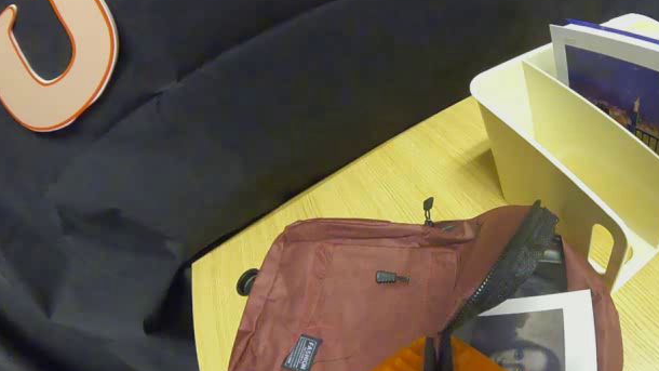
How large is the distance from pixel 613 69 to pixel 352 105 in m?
0.381

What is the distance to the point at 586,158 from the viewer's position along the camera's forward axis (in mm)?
321

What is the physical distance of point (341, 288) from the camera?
1.264 feet

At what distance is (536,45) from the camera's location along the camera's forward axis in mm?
518

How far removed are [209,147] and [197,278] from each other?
31.3 centimetres

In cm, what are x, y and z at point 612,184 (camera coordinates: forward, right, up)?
(29.3, 31.2, 0.7)

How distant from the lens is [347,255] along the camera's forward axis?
0.411 meters

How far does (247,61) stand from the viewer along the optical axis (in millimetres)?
438

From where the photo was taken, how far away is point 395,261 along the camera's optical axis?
38.6cm

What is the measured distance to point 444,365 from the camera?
0.104 meters

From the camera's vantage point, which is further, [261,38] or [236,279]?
[236,279]

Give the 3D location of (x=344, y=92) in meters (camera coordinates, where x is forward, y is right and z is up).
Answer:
(0.518, 0.017, 0.162)

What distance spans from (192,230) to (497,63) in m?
0.657

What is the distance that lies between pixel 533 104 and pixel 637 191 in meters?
0.188

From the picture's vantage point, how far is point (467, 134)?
552 mm

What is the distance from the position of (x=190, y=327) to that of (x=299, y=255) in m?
0.391

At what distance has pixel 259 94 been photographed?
47.9 centimetres

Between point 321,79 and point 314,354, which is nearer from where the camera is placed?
point 314,354

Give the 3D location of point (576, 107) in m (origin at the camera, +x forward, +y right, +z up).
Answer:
(0.292, 0.255, 0.102)

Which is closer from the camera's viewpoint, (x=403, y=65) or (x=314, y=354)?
(x=314, y=354)

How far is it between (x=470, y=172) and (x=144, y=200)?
0.541 m
